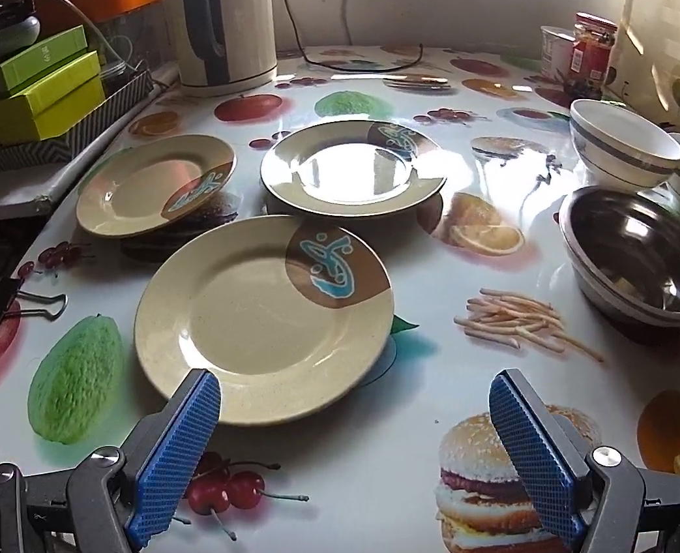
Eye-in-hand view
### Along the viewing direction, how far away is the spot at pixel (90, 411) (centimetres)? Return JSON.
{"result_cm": 18.2}

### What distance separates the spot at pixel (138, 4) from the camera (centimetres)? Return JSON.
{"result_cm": 47.7}

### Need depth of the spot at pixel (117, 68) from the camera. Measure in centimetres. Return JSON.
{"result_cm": 47.7}

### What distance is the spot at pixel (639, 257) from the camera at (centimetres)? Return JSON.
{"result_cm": 23.8}

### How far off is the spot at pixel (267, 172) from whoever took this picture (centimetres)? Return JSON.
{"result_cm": 29.7}

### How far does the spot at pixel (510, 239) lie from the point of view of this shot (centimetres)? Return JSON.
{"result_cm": 26.5}

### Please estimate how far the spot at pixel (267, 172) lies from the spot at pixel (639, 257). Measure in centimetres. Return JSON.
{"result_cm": 29.3}

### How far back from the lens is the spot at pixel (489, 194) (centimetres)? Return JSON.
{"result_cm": 30.3}

